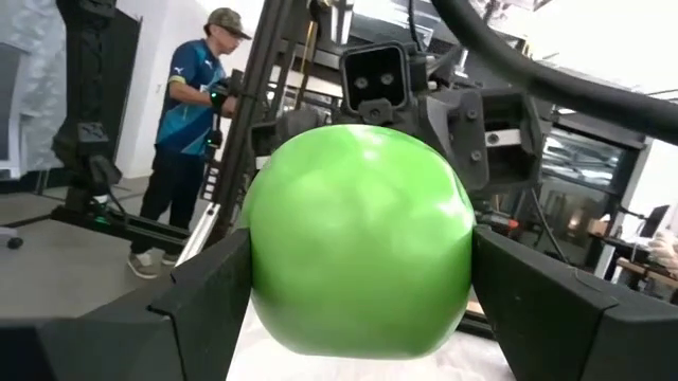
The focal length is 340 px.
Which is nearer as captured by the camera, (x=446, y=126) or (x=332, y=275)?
(x=332, y=275)

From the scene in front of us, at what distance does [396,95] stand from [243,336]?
356mm

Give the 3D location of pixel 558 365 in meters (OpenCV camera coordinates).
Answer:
(0.047, 0.037, 0.072)

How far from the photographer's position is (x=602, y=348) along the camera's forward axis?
6.2 centimetres

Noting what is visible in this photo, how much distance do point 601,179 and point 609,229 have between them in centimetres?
63.4

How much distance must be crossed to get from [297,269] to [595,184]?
475.7 centimetres

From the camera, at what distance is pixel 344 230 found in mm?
88

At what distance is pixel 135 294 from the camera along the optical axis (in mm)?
67

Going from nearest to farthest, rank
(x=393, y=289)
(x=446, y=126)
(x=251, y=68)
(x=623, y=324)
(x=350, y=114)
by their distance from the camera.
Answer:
(x=623, y=324) → (x=393, y=289) → (x=446, y=126) → (x=350, y=114) → (x=251, y=68)

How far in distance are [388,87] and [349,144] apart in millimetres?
157

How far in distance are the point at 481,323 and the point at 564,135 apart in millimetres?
4187

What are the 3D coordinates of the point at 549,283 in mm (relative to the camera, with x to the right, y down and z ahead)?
(45, 20, 73)

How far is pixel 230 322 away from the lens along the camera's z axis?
91 millimetres

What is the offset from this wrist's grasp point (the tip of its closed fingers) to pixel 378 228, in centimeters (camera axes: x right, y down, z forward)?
(0.0, -0.9, -2.2)

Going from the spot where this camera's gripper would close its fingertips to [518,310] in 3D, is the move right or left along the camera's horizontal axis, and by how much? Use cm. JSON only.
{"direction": "right", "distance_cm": 3.4}

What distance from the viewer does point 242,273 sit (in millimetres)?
95

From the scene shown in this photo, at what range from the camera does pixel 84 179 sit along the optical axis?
0.56m

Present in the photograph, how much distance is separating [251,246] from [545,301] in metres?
0.07

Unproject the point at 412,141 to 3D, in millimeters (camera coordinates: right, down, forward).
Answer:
(23, -14, 106)

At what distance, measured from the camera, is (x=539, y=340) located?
78 millimetres

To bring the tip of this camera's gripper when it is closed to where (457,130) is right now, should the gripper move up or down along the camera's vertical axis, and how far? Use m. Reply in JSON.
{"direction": "up", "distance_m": 0.050}

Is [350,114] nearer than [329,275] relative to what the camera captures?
No

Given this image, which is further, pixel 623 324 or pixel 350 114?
pixel 350 114

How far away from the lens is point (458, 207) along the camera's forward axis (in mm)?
97

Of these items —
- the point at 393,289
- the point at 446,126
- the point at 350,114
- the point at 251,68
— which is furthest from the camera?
the point at 251,68

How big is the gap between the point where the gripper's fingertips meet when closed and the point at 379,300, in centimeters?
2.4

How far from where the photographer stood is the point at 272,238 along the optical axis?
0.302 feet
